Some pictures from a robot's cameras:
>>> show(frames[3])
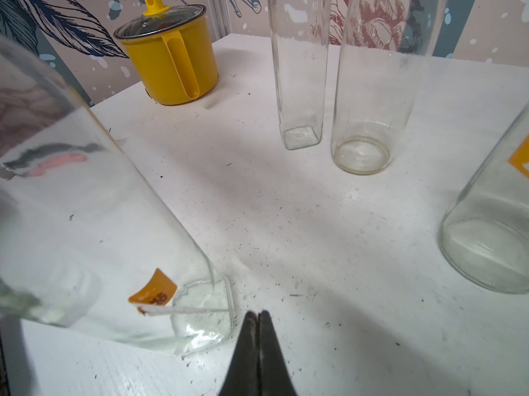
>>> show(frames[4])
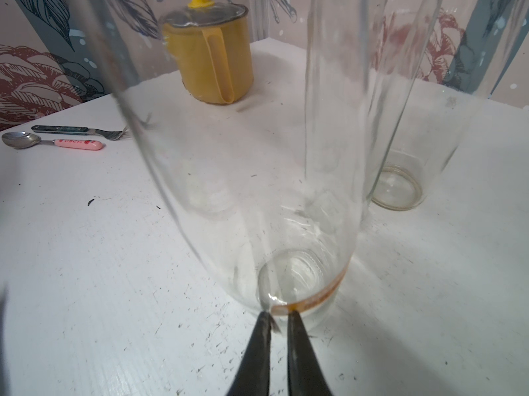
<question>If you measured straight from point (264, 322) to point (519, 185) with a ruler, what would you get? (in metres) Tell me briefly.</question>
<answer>About 0.356 m, straight-line.</answer>
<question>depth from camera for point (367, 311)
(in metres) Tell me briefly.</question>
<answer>Point (367, 311) sits about 0.186 m away.</answer>
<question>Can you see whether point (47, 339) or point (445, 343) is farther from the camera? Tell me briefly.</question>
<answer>Point (47, 339) is further away.</answer>
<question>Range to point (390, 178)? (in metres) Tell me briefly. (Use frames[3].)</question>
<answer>Point (390, 178) sits about 0.264 m away.</answer>
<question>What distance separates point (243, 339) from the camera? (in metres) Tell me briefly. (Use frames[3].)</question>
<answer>The camera is 0.076 m from point (243, 339).</answer>
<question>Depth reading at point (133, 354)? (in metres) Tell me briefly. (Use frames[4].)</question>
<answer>0.188 m, roughly.</answer>
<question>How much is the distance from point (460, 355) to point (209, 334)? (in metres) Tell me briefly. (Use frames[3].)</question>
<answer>Just about 0.186 m.</answer>
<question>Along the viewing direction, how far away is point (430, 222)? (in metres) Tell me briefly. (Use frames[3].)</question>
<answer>Looks like 0.225 m.</answer>
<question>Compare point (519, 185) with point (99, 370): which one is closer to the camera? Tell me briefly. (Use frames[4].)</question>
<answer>It's point (99, 370).</answer>
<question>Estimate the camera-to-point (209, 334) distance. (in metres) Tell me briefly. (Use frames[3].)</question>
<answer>Approximately 0.187 m.</answer>
